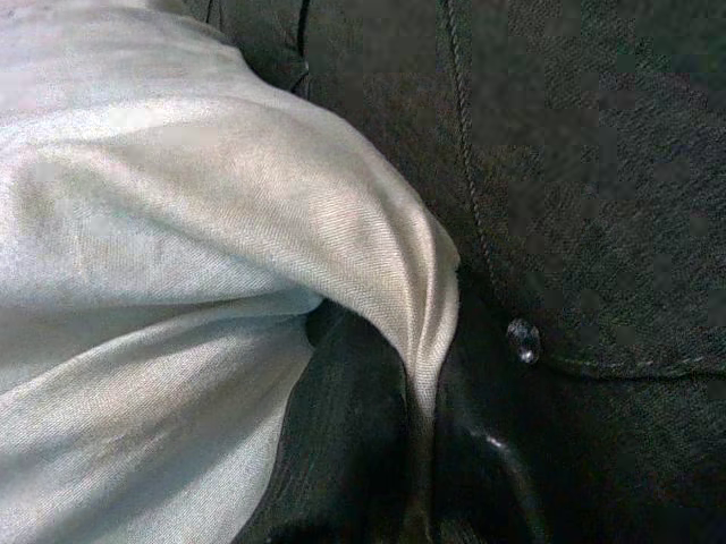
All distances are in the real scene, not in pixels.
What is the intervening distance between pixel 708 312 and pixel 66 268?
103 millimetres

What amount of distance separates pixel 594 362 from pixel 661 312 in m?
0.02

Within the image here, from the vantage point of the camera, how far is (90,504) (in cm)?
7.7

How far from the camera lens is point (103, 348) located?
0.254 ft

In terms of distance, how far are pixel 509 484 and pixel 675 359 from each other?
0.04 meters

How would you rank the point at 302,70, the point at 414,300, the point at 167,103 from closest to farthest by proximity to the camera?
the point at 414,300 → the point at 167,103 → the point at 302,70

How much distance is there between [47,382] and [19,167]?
0.04m

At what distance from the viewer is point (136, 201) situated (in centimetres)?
7.2

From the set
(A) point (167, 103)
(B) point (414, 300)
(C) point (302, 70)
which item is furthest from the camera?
(C) point (302, 70)

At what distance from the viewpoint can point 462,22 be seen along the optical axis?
0.372 feet

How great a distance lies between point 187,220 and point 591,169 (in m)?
0.07

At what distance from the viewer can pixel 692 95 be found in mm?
74

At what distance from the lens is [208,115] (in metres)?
0.09

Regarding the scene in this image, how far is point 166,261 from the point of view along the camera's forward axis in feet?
0.24

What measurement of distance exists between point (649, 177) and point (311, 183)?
5.8cm

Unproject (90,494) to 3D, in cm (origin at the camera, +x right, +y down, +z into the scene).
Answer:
(-4.6, 3.8, 7.7)

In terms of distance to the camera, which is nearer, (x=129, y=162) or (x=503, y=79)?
(x=129, y=162)

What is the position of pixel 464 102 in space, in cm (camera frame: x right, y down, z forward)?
(2.5, -4.1, 11.5)

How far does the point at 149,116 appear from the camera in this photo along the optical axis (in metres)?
0.09

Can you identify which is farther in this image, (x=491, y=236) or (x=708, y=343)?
(x=491, y=236)

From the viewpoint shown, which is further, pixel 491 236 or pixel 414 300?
pixel 491 236

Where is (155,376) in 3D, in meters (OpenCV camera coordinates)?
(-0.035, 0.019, 0.078)

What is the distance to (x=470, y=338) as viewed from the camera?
6.6 cm
